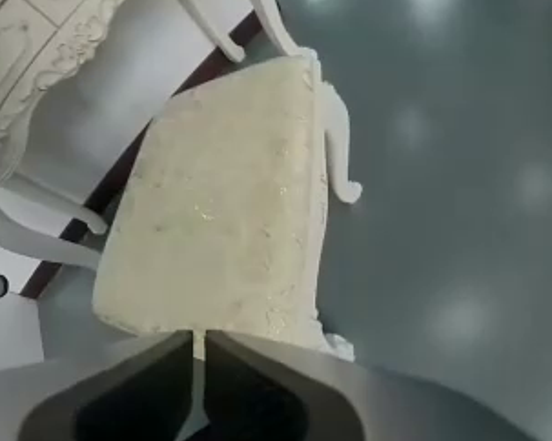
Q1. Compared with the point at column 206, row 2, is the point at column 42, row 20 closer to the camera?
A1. Yes

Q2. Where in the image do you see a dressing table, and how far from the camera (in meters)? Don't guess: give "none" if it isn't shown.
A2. column 50, row 15, 0.319 m

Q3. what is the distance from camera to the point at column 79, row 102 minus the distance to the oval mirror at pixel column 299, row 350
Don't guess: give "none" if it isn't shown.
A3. none

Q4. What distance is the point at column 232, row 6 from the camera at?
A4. 0.956 m

